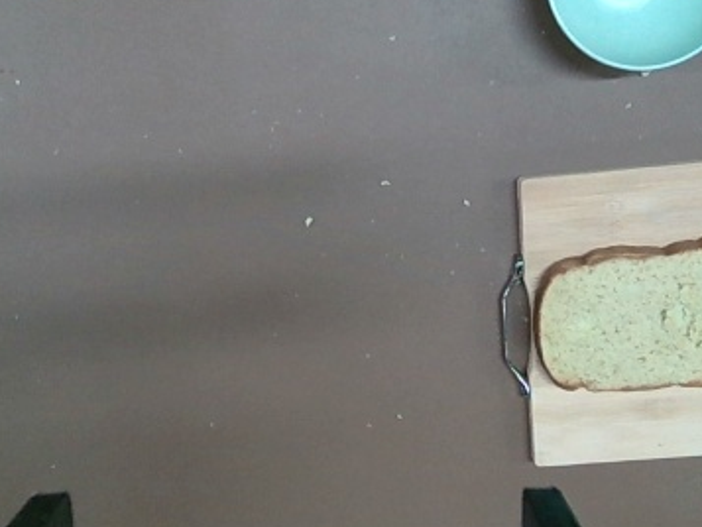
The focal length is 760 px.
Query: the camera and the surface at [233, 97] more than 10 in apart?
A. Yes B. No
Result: A
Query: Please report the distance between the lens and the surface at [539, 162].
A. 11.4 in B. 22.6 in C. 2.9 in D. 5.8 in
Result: B
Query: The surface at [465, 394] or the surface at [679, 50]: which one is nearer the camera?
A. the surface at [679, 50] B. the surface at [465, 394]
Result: A
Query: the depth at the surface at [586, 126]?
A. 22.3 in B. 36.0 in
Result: A
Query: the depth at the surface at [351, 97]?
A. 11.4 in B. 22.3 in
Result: B
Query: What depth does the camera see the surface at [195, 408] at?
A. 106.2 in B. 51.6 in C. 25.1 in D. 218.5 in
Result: C
